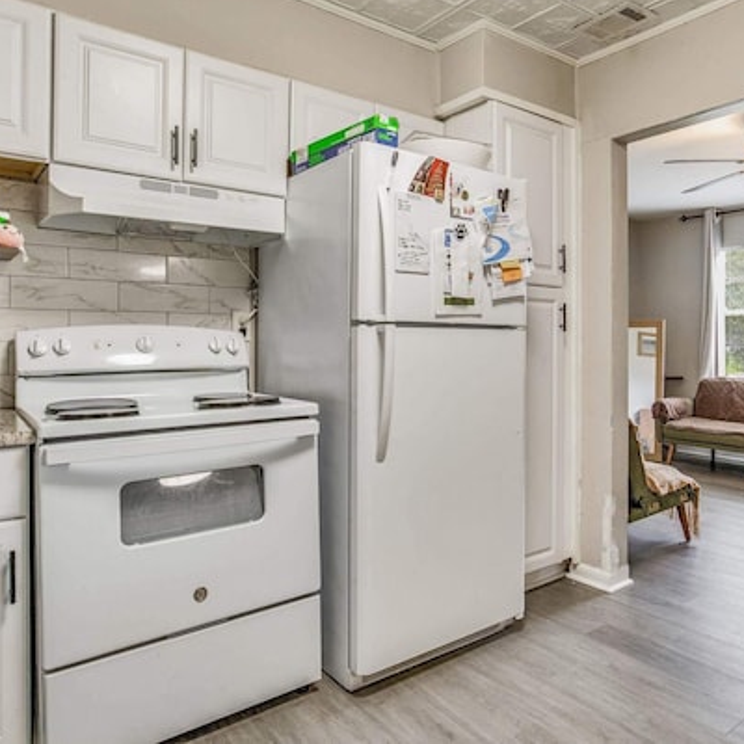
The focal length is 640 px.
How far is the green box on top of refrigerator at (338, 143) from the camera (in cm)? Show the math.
Endpoints: (288, 156), (399, 126)
Physical size ≈ 38.6 cm
Size in pixels = √((399 - 288)² + (156 - 126)²) = 115 px
Distance from the camera = focal length × physical size / size in pixels = 640 × 38.6 / 115 = 214.8 cm
